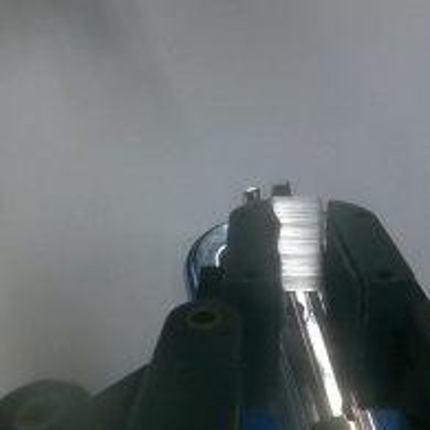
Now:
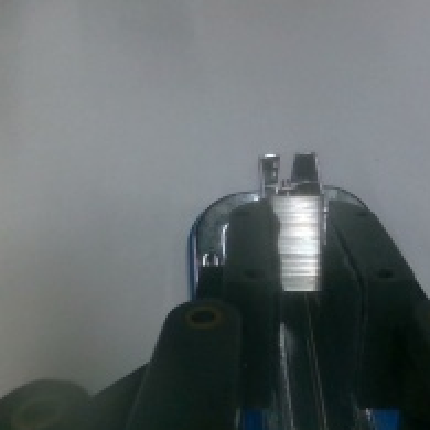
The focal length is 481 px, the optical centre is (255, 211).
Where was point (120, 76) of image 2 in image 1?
[91, 127]
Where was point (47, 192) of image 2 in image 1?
[43, 244]
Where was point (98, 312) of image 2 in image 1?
[109, 343]
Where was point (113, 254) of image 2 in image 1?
[114, 290]
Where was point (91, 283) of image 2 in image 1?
[99, 319]
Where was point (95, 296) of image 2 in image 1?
[105, 330]
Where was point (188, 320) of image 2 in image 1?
on the gripper
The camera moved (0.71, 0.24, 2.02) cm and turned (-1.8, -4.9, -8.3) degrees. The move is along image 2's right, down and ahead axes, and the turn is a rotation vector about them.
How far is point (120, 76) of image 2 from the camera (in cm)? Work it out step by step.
Same point in image 1: (91, 127)
Lens distortion: small
Without the rotation = (91, 127) rotated by (1.8, 4.9, 8.3) degrees = (149, 94)
Parallax in x = 149 - 120 = 29 px
Pixels from centre = 149 - 255 = -106 px
Depth = (focal length * move right - pixels from centre * move ahead) / parallax = (481 * 0.71 - (-106) * 2.02) / 29 = (341.51 - (-214.12)) / 29 = 555.63 / 29 = 19.2 cm
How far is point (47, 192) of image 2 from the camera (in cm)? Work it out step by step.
Same point in image 1: (43, 244)
Lens distortion: small
Without the rotation = (43, 244) rotated by (1.8, 4.9, 8.3) degrees = (89, 201)
Parallax in x = 89 - 47 = 42 px
Pixels from centre = 89 - 255 = -166 px
Depth = (focal length * move right - pixels from centre * move ahead) / parallax = (481 * 0.71 - (-166) * 2.02) / 42 = (341.51 - (-335.32)) / 42 = 676.83 / 42 = 16.1 cm
